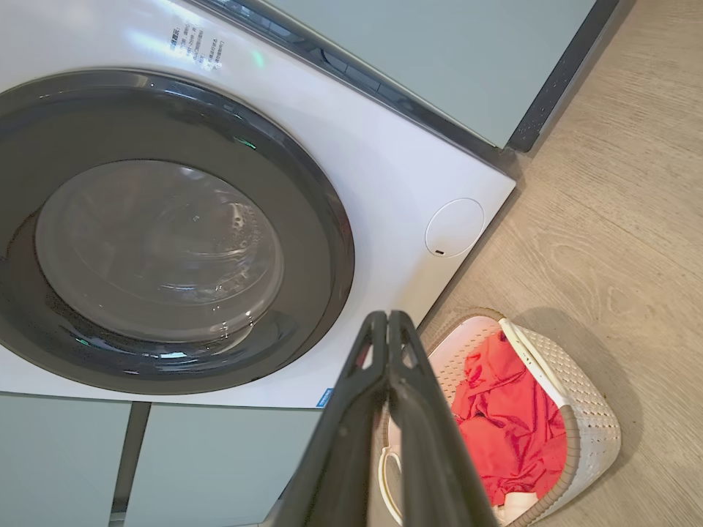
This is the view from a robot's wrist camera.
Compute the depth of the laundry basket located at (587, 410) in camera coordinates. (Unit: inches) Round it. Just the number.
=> 13
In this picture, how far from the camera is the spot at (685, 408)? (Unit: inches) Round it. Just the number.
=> 13
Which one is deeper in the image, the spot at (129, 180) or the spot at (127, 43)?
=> spot at (129, 180)
